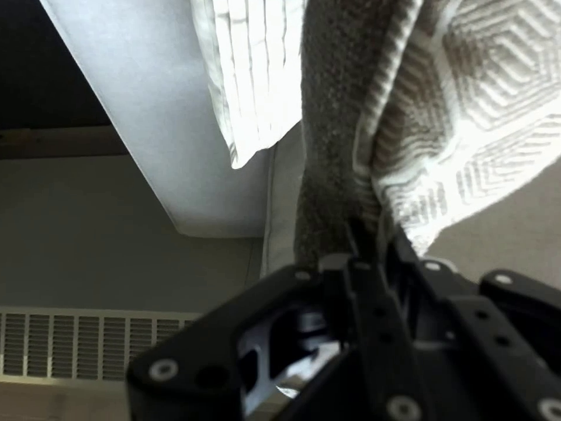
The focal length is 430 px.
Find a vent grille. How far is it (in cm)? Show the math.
Position in the image: (6, 344)
Edge pixels: (51, 378), (53, 309)
Size in pixels = √((53 - 51)² + (378 - 309)²) = 69 px
Real size ≈ 13.6 cm
Distance from the camera = focal length · real size / size in pixels = 430 · 13.6 / 69 = 84.8 cm
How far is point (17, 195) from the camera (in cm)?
108.6
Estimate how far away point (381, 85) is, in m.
0.123
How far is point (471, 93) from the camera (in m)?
0.120
